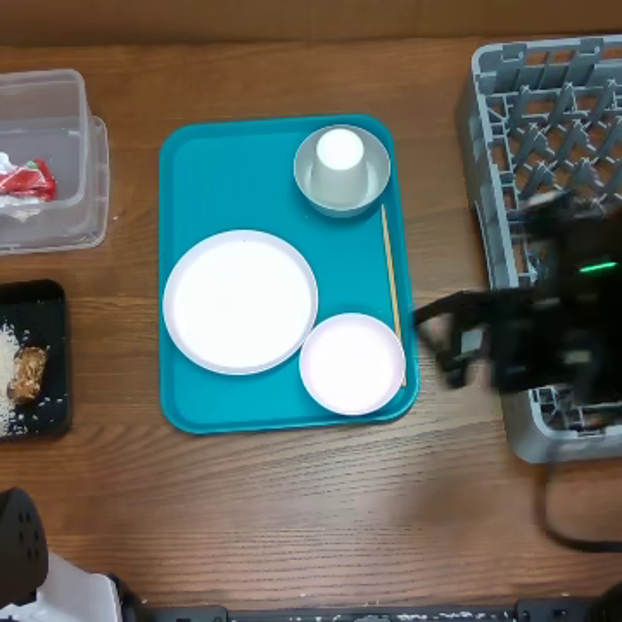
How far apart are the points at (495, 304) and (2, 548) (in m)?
0.333
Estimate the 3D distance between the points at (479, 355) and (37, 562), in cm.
31.2
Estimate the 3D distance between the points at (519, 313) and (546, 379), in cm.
5.8
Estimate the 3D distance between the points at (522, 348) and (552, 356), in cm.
2.1
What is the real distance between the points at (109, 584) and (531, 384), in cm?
40.3
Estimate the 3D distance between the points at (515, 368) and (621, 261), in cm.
12.4
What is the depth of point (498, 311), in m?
0.520
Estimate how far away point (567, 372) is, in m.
0.511
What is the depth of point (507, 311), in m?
0.515
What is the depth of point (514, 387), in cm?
53.0
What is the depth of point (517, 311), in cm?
52.0
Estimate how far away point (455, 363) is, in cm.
53.3
